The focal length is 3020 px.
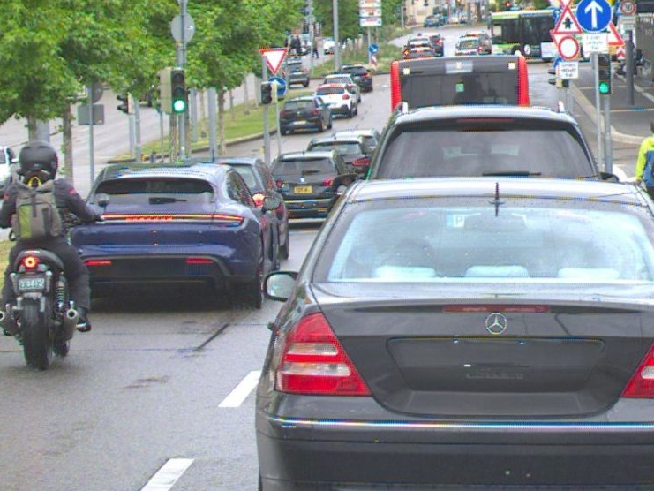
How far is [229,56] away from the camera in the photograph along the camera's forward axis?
65.7m

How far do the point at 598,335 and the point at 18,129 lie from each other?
29.0 m

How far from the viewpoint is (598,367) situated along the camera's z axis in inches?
388

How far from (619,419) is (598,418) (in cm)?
7

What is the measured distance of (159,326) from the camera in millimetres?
26339

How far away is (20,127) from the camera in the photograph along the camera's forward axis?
126 ft

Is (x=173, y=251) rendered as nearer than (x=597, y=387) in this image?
No

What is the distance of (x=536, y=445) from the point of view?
9.79m

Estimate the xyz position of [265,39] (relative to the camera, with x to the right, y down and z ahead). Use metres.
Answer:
(-1.53, -5.07, 75.02)

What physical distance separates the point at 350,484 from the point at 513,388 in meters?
0.61

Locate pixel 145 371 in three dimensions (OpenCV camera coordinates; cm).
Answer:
(-123, 85, 2066)

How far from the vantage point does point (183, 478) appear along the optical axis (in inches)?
553

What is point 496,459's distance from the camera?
9.80 m

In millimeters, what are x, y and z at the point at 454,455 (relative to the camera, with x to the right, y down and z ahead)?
(413, 675, 9801)

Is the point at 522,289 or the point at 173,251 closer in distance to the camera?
the point at 522,289

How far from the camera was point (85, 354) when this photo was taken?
73.1 feet

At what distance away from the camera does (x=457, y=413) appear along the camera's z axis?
32.5 feet

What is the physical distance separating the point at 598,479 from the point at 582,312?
0.54 m

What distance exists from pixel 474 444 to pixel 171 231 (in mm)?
18104

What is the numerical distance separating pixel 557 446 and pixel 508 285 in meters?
1.09
